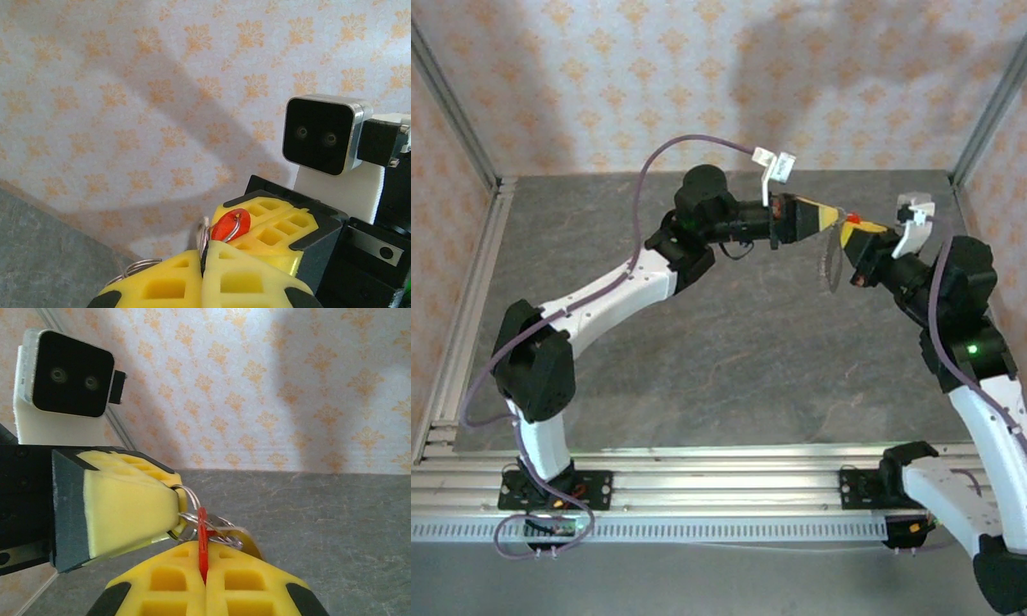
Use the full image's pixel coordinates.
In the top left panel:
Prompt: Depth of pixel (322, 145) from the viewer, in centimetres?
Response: 15.8 centimeters

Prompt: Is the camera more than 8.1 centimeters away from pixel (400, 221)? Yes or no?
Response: yes

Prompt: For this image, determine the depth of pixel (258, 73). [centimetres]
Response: 52.5 centimeters

